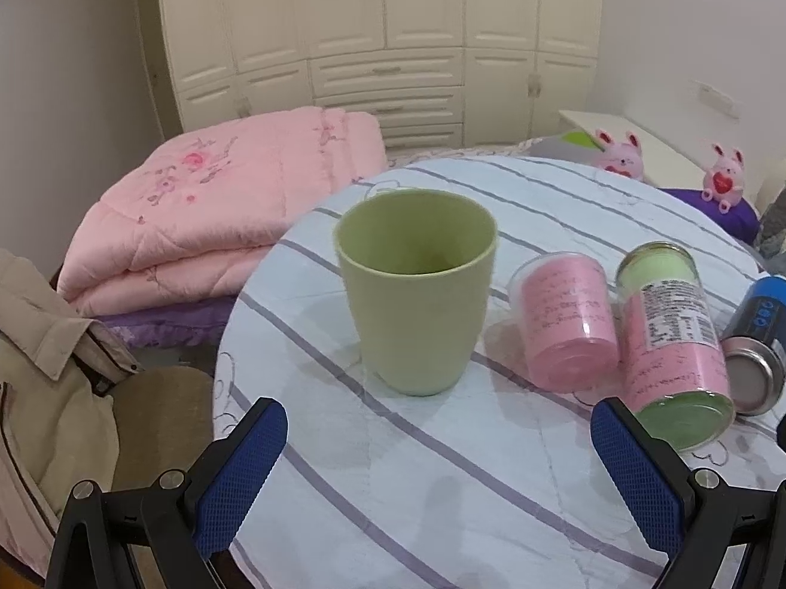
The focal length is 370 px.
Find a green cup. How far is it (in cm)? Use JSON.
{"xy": [416, 253], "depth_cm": 22.0}
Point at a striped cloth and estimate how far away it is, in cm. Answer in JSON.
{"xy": [459, 531], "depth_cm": 15.5}
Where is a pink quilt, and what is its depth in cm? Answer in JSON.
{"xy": [183, 229], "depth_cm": 66.2}
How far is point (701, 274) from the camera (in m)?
0.298
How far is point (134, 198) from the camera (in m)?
0.715
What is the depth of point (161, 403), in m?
0.502
